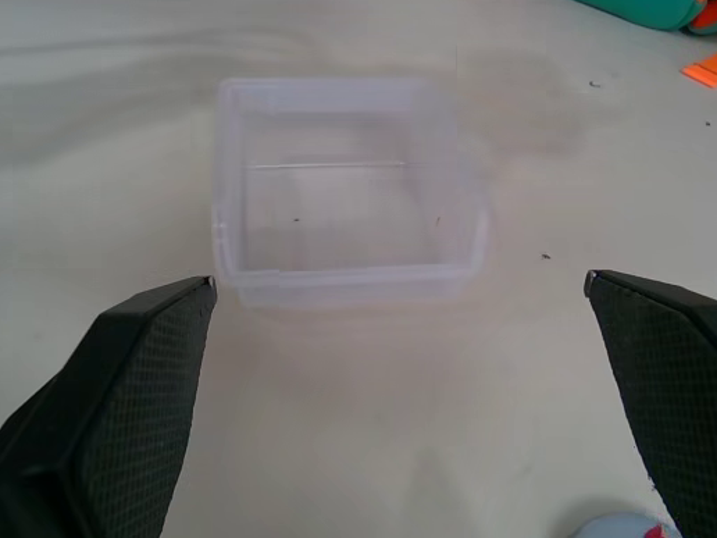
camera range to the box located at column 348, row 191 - 26.6 centimeters
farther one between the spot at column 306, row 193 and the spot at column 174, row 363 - the spot at column 306, row 193
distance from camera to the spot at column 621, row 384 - 9.3 centimeters
